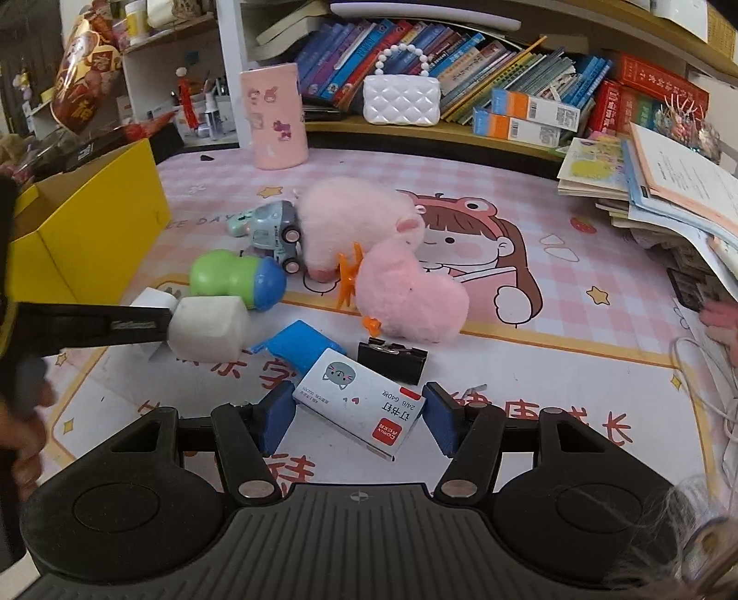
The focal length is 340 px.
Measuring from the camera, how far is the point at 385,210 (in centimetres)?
26.6

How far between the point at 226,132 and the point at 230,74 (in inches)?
8.61

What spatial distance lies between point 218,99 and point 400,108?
46.8 cm

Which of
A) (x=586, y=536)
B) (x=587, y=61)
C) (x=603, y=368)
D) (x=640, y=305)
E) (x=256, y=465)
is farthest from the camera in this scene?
(x=587, y=61)

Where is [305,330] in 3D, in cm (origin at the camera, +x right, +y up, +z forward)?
(-3.3, -1.5, 22.2)

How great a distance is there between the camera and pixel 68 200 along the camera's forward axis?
0.693 feet

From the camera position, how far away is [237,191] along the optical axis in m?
0.452

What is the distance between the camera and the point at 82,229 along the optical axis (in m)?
0.232

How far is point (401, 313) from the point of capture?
0.217m

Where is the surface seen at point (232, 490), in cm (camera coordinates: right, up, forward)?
(-2.3, -3.5, 5.6)

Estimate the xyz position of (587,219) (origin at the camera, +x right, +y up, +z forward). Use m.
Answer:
(0.307, 0.116, 0.373)

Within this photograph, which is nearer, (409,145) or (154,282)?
(154,282)

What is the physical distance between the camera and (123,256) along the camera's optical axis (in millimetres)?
304

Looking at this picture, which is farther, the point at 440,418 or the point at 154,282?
the point at 154,282

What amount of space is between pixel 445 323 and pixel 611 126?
22.53 inches

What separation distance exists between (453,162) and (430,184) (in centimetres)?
10.4

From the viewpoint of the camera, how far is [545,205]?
15.54 inches

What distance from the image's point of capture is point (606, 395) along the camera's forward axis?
0.195 metres

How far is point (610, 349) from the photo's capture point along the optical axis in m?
0.224

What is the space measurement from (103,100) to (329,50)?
2.204 feet

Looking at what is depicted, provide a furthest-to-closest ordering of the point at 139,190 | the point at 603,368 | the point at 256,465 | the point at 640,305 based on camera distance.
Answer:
the point at 139,190, the point at 640,305, the point at 603,368, the point at 256,465

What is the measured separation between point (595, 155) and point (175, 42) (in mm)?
1094

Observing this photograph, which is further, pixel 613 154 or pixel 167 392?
pixel 613 154
